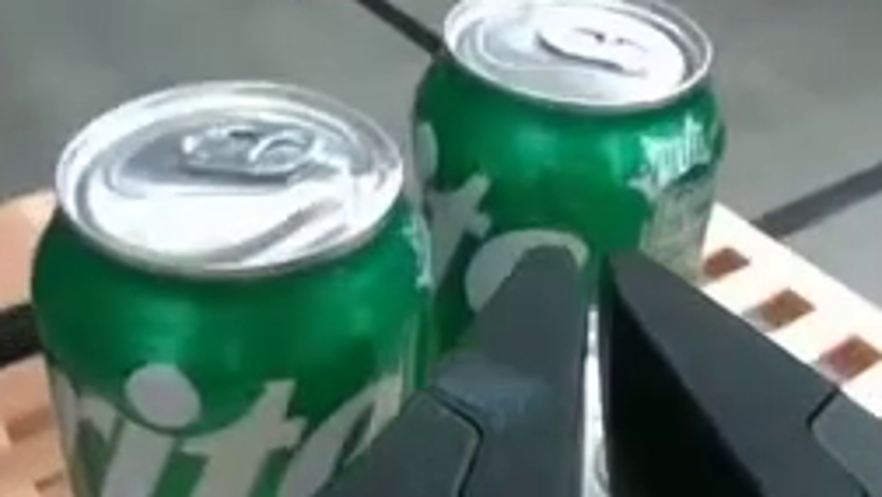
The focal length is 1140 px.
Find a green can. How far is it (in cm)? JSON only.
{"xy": [225, 278], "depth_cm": 16.3}
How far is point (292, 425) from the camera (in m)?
0.171
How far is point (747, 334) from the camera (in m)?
0.086
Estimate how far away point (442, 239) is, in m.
0.229
